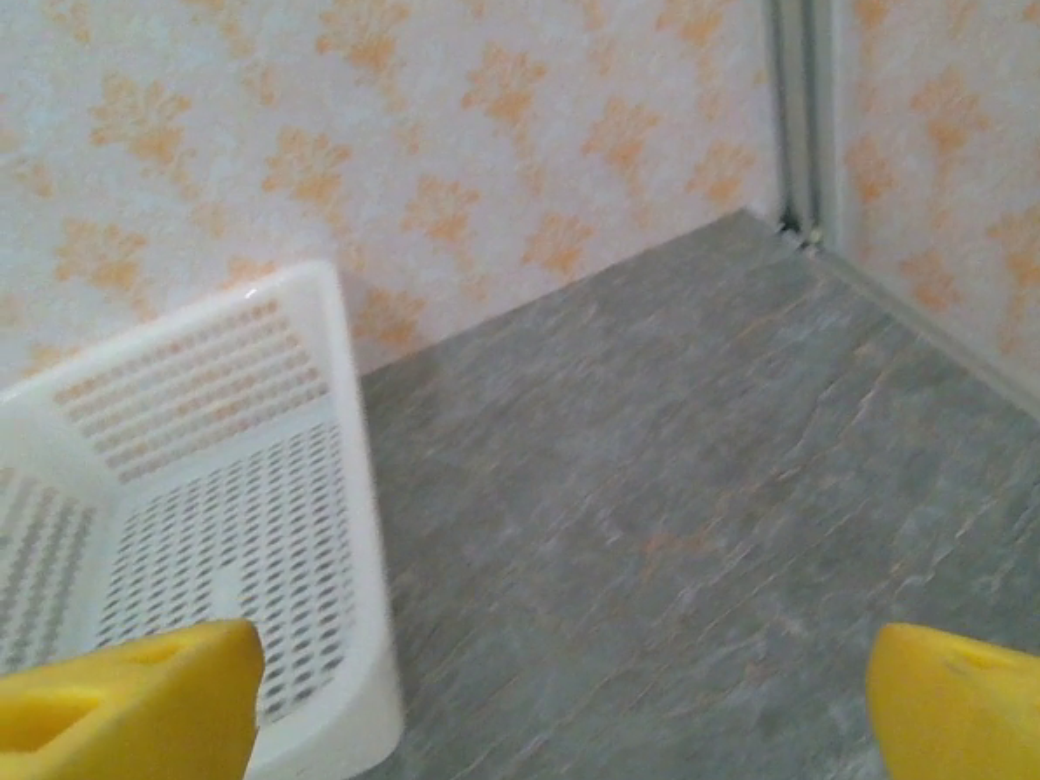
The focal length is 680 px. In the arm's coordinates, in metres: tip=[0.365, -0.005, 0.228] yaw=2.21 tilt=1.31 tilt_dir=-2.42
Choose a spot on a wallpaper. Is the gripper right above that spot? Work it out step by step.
Wallpaper: pixel (472, 143)
Spot straight below the gripper: below the image
Gap right in the image ≈ -0.091 m
Gap up in the image ≈ 0.422 m
Image right, in the arm's axes = (cos(yaw), sin(yaw)) = (cos(2.21), sin(2.21)) = (-0.597, 0.803)
Image up, in the arm's axes = (-sin(yaw), cos(yaw)) = (-0.803, -0.597)
Move = gap right × image right + gap up × image up = -0.091 × (-0.597, 0.803) + 0.422 × (-0.803, -0.597) = (-0.285, -0.325) m
New position = tip + move = (0.365, -0.005) + (-0.285, -0.325) = (0.080, -0.330) m
Distance to move = √((-0.285)² + (-0.325)²) = 0.432 m
Lined up (within 0.02 m)? 0.432 ≥ 0.02, so no
